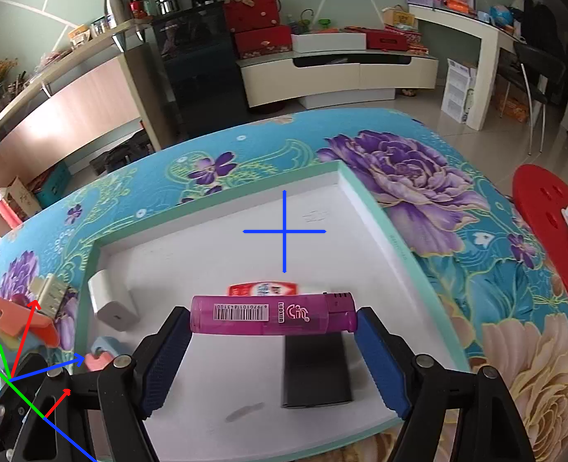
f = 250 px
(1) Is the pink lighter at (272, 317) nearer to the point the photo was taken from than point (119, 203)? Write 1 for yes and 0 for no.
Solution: 1
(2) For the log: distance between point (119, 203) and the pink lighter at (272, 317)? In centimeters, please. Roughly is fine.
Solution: 31 centimeters
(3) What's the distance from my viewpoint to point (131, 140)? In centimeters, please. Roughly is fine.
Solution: 111 centimeters
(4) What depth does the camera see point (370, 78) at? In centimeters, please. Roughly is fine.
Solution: 122 centimeters
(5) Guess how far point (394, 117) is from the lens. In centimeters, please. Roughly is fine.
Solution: 37 centimeters
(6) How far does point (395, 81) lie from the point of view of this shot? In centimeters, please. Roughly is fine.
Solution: 127 centimeters
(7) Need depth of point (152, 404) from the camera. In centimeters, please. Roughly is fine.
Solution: 6 centimeters
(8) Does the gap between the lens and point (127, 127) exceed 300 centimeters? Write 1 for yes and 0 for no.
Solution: 0
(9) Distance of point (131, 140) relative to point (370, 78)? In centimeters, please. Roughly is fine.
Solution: 138 centimeters
